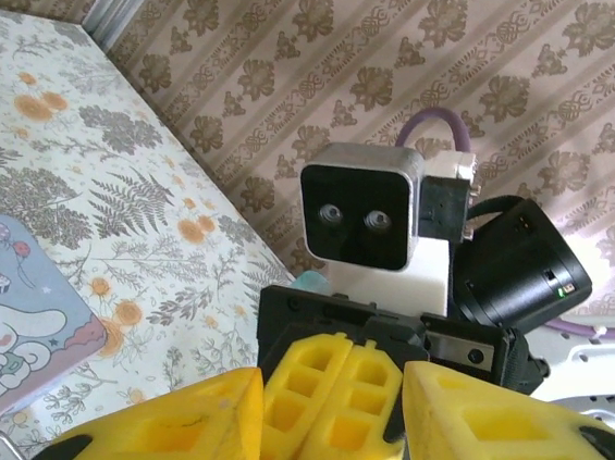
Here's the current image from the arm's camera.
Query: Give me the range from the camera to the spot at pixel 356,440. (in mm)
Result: 113 millimetres, roughly.
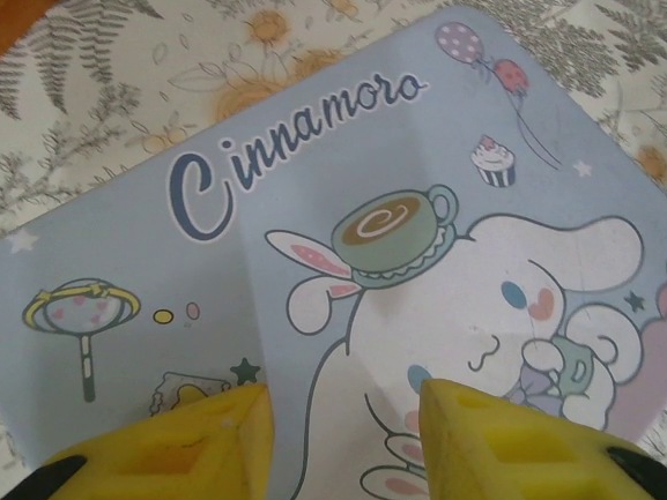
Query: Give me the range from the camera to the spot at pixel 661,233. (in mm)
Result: 125 millimetres, roughly.
